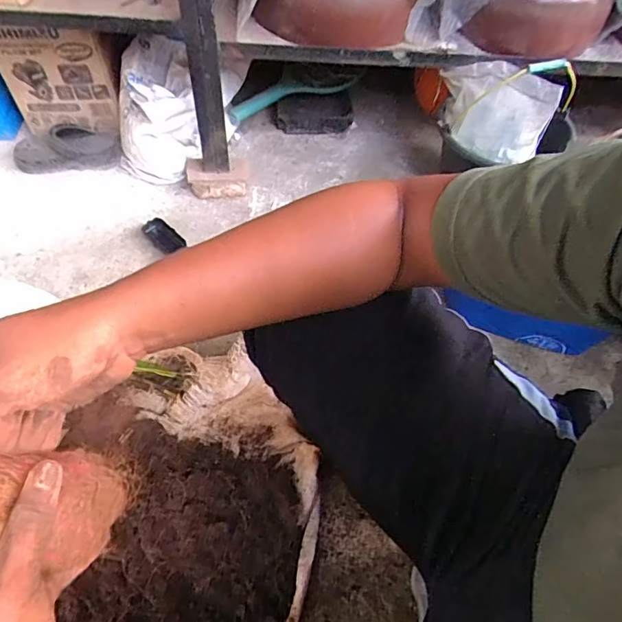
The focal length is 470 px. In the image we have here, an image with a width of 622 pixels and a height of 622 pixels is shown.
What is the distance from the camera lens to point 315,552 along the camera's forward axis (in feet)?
2.335

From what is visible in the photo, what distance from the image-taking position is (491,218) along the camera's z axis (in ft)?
1.064

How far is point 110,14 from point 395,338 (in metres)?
0.751

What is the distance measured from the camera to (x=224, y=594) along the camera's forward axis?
2.159 feet

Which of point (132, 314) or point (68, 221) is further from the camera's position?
point (68, 221)

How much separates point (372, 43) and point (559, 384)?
0.735 meters

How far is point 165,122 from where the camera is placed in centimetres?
98.3

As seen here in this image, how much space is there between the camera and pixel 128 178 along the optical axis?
3.631 ft

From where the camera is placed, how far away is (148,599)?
25.17 inches

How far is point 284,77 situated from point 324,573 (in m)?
1.018

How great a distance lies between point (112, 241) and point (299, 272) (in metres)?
0.773

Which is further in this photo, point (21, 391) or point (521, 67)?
point (521, 67)

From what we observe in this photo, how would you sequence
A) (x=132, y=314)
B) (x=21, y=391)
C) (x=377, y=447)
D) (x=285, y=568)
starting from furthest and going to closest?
(x=285, y=568) → (x=377, y=447) → (x=132, y=314) → (x=21, y=391)

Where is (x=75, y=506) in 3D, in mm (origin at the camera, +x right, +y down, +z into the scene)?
(-151, 125, 305)

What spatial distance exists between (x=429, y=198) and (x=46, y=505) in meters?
0.341

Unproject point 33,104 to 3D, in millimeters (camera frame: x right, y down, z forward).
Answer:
(-631, -470, 1082)

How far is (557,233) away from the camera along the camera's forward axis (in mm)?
289

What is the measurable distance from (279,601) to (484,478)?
0.376 metres

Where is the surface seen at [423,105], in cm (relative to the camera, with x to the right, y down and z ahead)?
(26.9, -49.0, 113.2)

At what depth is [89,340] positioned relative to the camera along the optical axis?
0.279 metres

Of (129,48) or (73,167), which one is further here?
(73,167)

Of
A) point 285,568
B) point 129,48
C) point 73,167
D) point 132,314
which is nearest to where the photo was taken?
point 132,314

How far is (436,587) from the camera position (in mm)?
454
